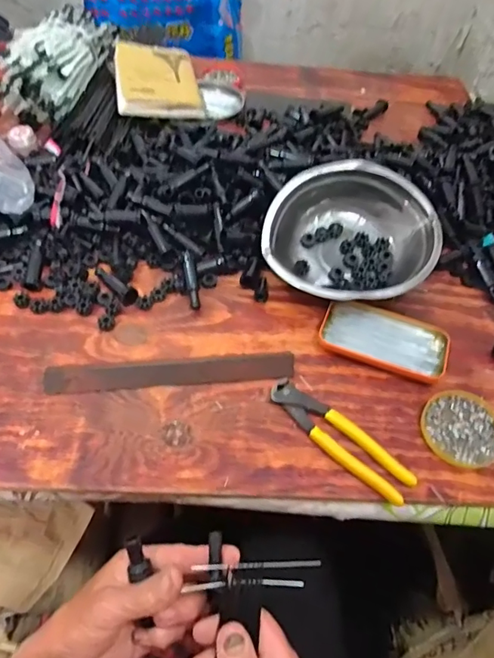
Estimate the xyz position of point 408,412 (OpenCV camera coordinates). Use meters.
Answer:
(0.175, 0.090, 0.520)

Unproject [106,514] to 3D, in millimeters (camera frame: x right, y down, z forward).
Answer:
(-308, 407, 1050)

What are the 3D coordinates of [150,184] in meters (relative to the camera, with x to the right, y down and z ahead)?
(-0.132, -0.197, 0.652)

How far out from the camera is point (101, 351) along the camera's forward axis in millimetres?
544

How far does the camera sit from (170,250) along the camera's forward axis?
2.027 feet

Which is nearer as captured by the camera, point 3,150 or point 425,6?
point 3,150

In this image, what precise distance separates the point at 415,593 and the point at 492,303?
2.291ft

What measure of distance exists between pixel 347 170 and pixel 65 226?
0.38 meters

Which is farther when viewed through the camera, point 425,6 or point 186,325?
point 425,6

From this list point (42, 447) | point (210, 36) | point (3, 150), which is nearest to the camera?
point (42, 447)

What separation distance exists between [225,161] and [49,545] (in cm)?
64.0

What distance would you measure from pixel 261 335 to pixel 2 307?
31.0cm

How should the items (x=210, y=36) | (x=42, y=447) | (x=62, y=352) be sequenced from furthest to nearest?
(x=210, y=36), (x=62, y=352), (x=42, y=447)

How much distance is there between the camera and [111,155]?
736 millimetres

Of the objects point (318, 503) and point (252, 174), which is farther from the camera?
point (252, 174)

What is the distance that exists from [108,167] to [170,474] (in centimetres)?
47.3

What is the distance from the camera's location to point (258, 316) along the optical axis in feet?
1.92

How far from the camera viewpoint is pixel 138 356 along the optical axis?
54.5 centimetres

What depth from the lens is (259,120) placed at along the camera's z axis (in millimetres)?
855

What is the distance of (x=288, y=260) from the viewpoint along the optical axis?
62.6 centimetres

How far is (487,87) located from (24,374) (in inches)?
60.60

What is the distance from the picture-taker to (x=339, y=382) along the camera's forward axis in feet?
1.76

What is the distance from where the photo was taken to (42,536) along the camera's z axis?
74.1cm
